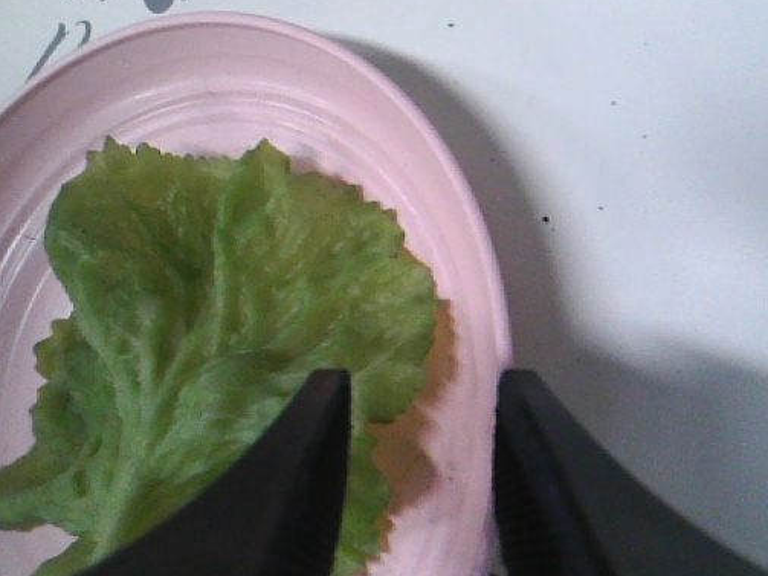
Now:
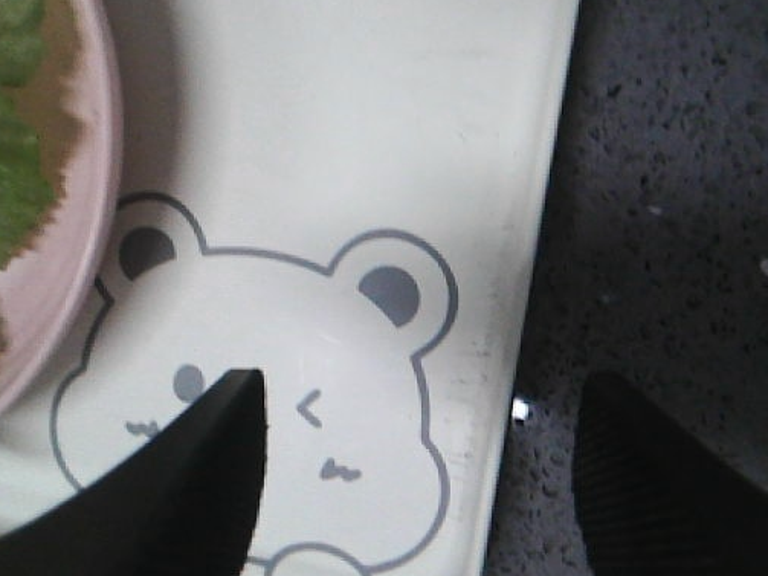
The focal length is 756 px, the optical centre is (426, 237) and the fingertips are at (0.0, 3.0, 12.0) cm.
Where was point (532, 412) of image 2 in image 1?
out of view
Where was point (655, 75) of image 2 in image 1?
out of view
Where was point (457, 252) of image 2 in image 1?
out of view
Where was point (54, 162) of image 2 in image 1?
[389, 508]
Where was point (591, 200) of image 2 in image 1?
out of view
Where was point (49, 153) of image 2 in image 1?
[386, 496]
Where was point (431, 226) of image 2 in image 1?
out of view
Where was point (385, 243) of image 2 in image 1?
out of view
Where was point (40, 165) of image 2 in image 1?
[379, 513]
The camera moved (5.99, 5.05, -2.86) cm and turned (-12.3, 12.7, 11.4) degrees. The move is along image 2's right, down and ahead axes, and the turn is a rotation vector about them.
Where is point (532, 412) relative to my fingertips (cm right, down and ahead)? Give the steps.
Match in image 1: out of view, so can't triangulate
Estimated depth: about 19.0 cm
Right of the camera = (x - centre x) * depth / focal length = (532 - 426) * 19.0 / 756 = 2.7 cm
Down from the camera = (y - centre y) * depth / focal length = (412 - 237) * 19.0 / 756 = 4.4 cm
From the fingertips = (right, down, depth) - fingertips = (2.7, 4.4, 19.0) - (0.0, 3.0, 12.0) = (2.7, 1.4, 7.0) cm
Between the fingers? no
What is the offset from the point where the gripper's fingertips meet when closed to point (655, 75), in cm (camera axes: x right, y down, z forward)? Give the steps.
Match in image 1: out of view, so can't triangulate
Estimated depth: about 18.1 cm
Right of the camera = (x - centre x) * depth / focal length = (655 - 426) * 18.1 / 756 = 5.5 cm
Down from the camera = (y - centre y) * depth / focal length = (75 - 237) * 18.1 / 756 = -3.9 cm
From the fingertips = (right, down, depth) - fingertips = (5.5, -3.9, 18.1) - (0.0, 3.0, 12.0) = (5.5, -6.9, 6.1) cm
Between the fingers? no
